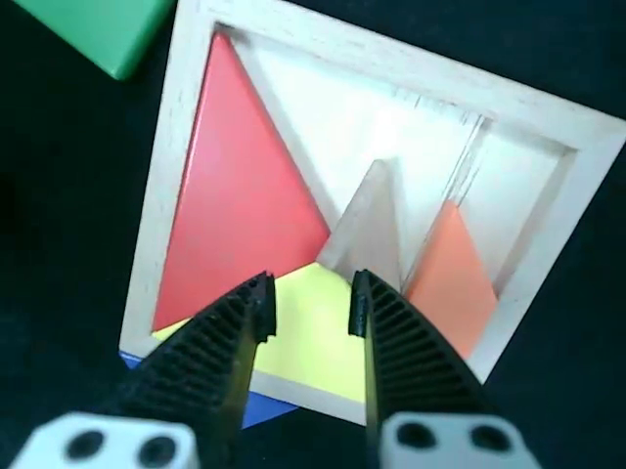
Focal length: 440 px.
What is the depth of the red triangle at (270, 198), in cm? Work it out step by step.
True size ≈ 4.2 cm
Opposite edges: (183, 180), (318, 209)
Size in pixels = sqrt((318 - 183)^2 + (209 - 180)^2) = 138 px
Distance = focal length * true size / size in pixels = 440 * 4.2 / 138 = 13.4 cm
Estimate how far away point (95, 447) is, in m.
0.072
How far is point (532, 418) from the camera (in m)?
0.161
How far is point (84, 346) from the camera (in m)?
0.164
